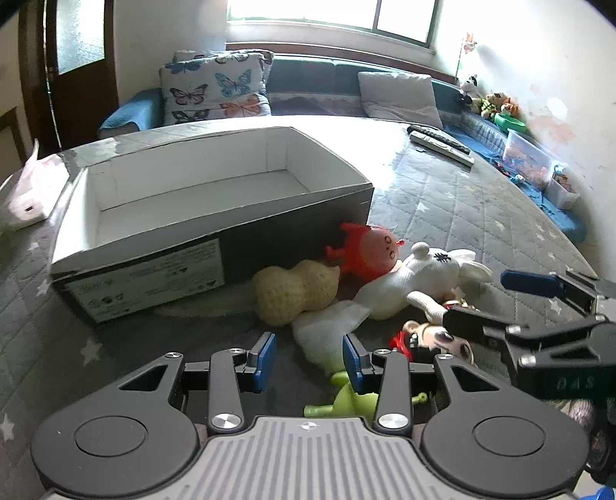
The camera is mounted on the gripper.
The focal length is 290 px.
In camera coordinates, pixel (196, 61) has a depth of 117.4 centimeters.
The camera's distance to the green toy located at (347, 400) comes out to 14.8 centimeters.
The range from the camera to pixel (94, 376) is 16.5 centimeters.
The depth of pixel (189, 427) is 5.6 centimeters.
